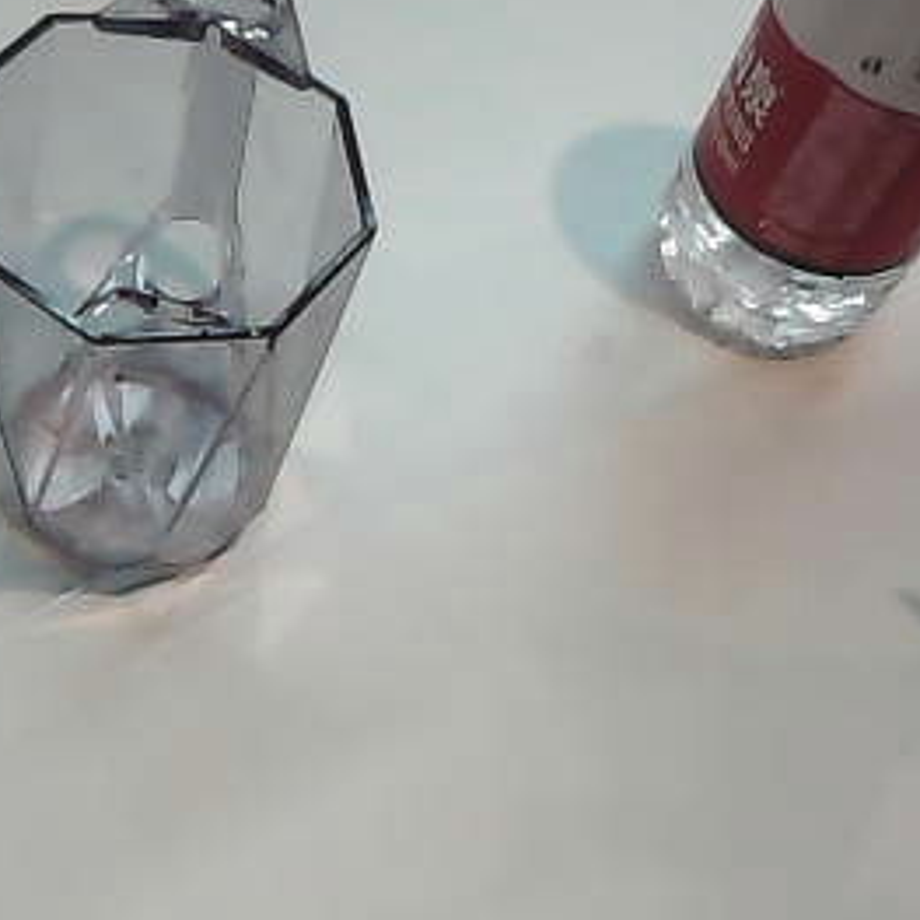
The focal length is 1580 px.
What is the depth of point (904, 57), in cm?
33.7
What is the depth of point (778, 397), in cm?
42.0
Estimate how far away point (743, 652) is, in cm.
38.2
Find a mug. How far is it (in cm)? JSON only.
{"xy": [152, 281], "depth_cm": 37.7}
